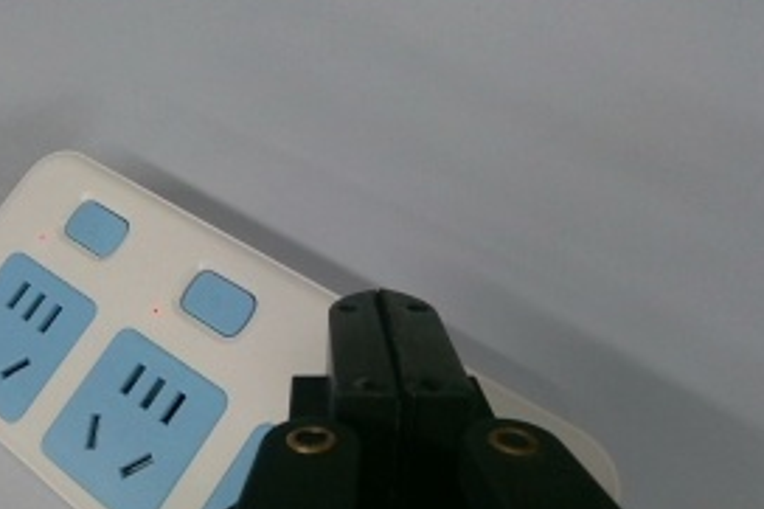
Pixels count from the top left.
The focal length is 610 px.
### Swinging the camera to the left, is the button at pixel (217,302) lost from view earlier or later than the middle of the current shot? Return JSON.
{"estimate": "later"}

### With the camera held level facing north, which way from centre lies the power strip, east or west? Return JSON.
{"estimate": "west"}

